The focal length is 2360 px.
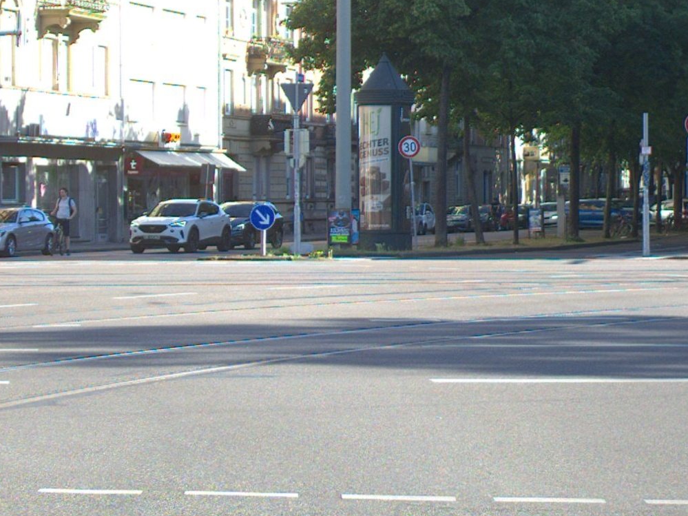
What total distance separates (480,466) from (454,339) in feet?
28.7

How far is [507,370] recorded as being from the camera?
59.2 ft

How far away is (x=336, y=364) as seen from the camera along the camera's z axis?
18300mm

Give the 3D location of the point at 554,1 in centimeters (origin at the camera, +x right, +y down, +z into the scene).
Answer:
(616, -745, 6889)

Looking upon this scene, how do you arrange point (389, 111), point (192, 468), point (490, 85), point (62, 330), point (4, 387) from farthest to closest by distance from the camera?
point (490, 85) → point (389, 111) → point (62, 330) → point (4, 387) → point (192, 468)

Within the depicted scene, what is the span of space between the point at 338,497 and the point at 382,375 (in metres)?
6.57

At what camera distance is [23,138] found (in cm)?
7715

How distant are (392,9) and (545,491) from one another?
5798cm

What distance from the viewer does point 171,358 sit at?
18.7m

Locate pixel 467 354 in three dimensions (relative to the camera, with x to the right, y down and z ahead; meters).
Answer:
(1.01, 0.79, 19.37)

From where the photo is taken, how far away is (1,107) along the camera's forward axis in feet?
247

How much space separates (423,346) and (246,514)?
9.97 m

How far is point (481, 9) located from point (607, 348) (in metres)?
47.2

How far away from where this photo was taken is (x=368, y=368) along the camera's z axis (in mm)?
18030

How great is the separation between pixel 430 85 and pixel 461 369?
55743 mm

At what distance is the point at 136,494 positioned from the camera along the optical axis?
11071 millimetres

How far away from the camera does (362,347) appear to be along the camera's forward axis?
1985 centimetres

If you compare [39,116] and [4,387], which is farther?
[39,116]

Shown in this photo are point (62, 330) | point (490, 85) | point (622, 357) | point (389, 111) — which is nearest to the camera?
point (622, 357)

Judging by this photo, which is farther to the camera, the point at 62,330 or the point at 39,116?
the point at 39,116

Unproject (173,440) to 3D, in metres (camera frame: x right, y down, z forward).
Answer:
(-0.95, 1.01, 13.15)

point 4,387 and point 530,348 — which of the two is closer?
point 4,387

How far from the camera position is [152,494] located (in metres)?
11.1
